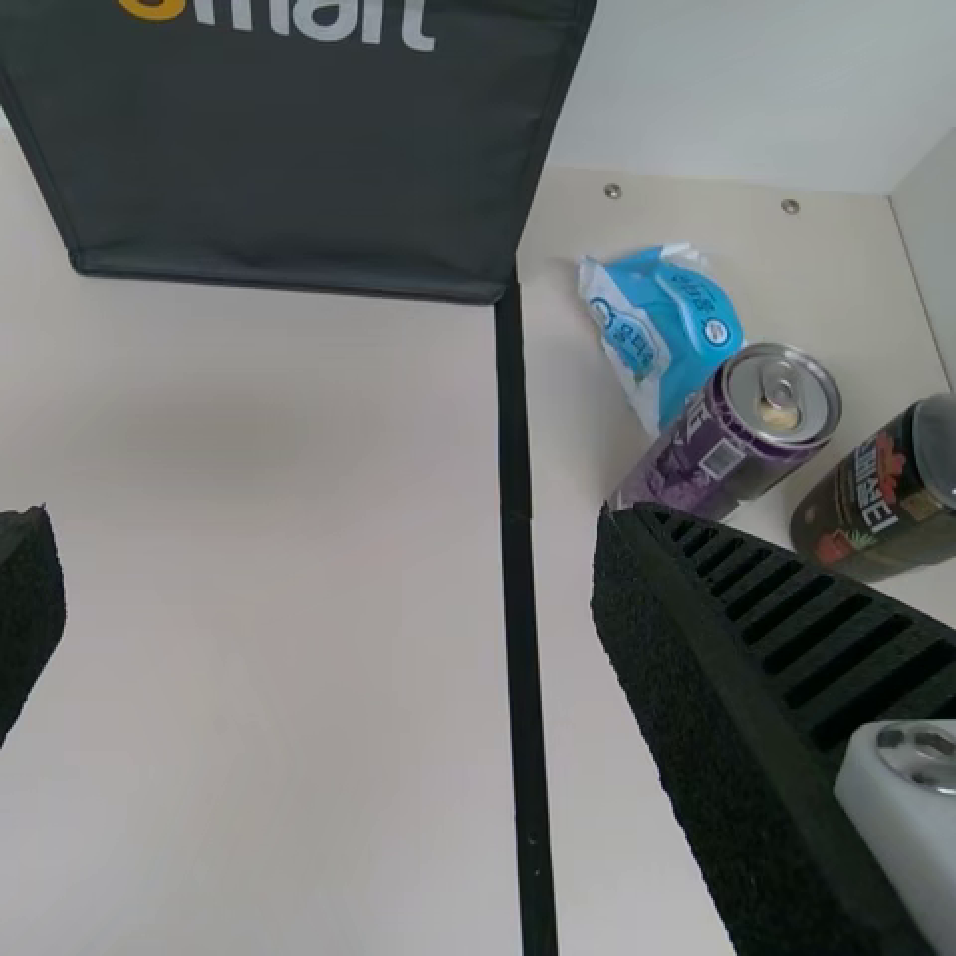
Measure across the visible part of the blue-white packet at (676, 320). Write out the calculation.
True span ≈ 7.9 cm
Edge pixels: (608, 352), (728, 296)
Span in the image = √((728 - 608)² + (352 - 296)²) = 132 px
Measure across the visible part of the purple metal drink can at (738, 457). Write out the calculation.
True span ≈ 5.1 cm
Edge pixels: (688, 407), (768, 487)
Span in the image = √((768 - 688)² + (487 - 407)²) = 113 px
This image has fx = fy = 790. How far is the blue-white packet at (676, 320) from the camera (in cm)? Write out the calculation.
Depth = focal length × true span / span in the image = 790 × 7.9 / 132 = 47.3 cm
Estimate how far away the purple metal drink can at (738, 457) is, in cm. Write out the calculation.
Depth = focal length × true span / span in the image = 790 × 5.1 / 113 = 35.7 cm
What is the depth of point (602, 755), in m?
0.418
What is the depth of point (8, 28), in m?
0.366
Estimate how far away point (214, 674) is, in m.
0.422
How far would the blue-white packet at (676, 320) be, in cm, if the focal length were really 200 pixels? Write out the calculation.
Depth = focal length × true span / span in the image = 200 × 7.9 / 132 = 12.0 cm
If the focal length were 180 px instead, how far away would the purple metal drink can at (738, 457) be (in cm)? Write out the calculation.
Depth = focal length × true span / span in the image = 180 × 5.1 / 113 = 8.1 cm
